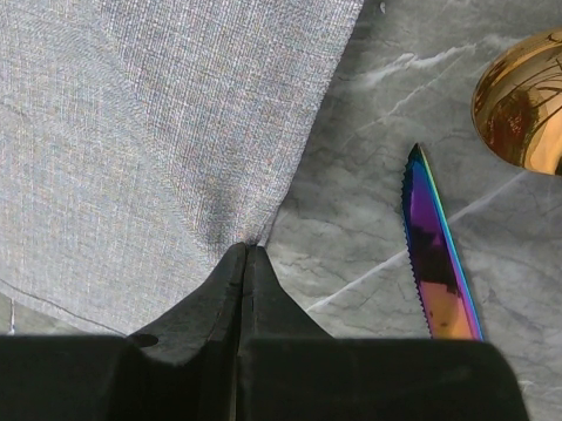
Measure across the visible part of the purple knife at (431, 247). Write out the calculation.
True size ≈ 1.6 cm
Opposite edges: (409, 255), (452, 241)
Apparent size = √((452 − 409)² + (255 − 241)²) = 45 px
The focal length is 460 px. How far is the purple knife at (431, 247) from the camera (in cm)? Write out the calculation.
Distance from the camera = focal length × true size / apparent size = 460 × 1.6 / 45 = 16.4 cm
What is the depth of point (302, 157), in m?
0.173
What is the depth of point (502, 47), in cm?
13.7
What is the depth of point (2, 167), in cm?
21.9
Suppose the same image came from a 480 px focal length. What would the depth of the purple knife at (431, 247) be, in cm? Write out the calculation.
Distance from the camera = focal length × true size / apparent size = 480 × 1.6 / 45 = 17.1 cm
